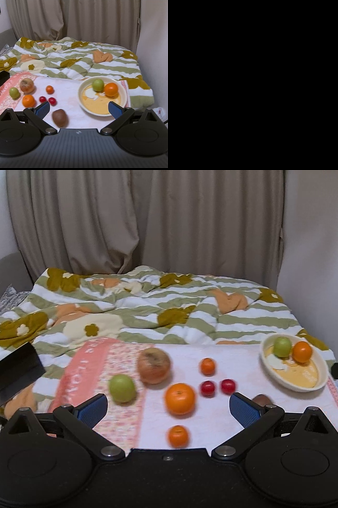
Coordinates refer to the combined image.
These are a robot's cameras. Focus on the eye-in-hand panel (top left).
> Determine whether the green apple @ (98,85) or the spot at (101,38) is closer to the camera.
The green apple @ (98,85)
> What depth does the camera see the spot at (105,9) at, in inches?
39.6 in
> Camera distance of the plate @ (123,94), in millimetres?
375 mm
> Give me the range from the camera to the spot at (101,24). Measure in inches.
46.1 in
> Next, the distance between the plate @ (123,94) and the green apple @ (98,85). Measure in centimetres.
11.4 cm
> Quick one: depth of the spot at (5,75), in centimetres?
76.7 cm
